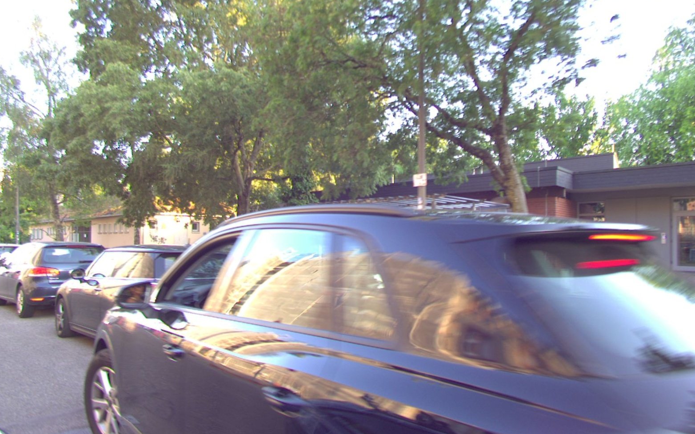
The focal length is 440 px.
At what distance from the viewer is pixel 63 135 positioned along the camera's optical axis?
15.5 metres

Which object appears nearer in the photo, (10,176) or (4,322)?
(4,322)

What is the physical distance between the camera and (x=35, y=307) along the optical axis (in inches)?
342

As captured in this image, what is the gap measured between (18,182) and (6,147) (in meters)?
3.04

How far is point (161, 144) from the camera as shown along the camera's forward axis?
15.6m

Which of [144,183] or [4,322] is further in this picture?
[144,183]

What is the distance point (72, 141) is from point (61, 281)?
436 inches

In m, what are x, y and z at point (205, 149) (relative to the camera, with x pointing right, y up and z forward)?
(-4.32, 1.90, 12.96)

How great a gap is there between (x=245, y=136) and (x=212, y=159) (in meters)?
2.04

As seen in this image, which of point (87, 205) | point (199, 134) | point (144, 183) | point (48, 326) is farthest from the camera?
point (87, 205)

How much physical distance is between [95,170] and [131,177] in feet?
7.21

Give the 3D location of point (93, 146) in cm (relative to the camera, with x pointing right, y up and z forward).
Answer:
(-788, 206, 1356)

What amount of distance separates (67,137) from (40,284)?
351 inches

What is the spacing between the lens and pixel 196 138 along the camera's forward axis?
1294 centimetres

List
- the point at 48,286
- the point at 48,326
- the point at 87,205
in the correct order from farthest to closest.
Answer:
the point at 87,205, the point at 48,286, the point at 48,326

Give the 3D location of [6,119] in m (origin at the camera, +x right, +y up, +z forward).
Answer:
(-22.53, 6.09, 29.28)

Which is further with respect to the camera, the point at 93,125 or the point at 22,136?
the point at 22,136

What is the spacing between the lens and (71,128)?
52.7 feet

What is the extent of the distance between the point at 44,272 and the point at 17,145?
21.6 m

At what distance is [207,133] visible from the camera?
1287 centimetres

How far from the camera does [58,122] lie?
15.0 meters

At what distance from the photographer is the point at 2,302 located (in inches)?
406

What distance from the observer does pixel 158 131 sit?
15.8 metres
